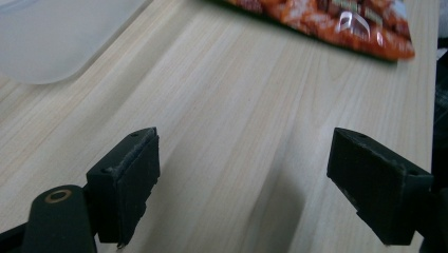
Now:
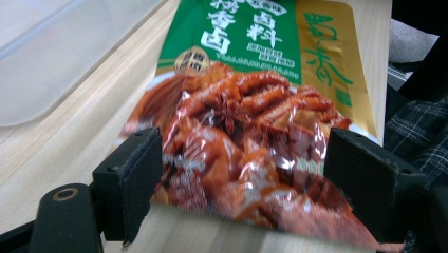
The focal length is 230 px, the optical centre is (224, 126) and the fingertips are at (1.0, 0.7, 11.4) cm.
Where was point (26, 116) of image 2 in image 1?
[61, 74]
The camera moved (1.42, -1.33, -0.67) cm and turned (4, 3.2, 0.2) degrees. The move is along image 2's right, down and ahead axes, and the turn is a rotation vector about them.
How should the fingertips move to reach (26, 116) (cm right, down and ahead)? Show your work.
Same point in image 1: (61, 74)
Lens distortion: small
With the camera's turn undone = (61, 74) rotated by (-4, -3.2, -0.2) degrees = (43, 89)
Parallax in y = 89 − 116 = -27 px
Pixels from centre = 89 − 126 = -37 px
Depth = (focal length × move down − pixels from centre × move ahead) / parallax = (230 × (-1.33) − (-37) × (-0.67)) / (-27) = (-305.9 − 24.79) / (-27) = -330.69 / (-27) = 12.2 cm
Right of the camera = (x − centre x) × depth / focal length = (26 − 224) × 12.2 / 230 = -10.5 cm
Down from the camera = (y − centre y) × depth / focal length = (116 − 126) × 12.2 / 230 = -0.5 cm
From the fingertips = (right, down, depth) − fingertips = (-10.5, -0.5, 12.2) − (1.0, 0.7, 11.4) = (-11.5, -1.2, 0.8) cm
Between the fingers? no
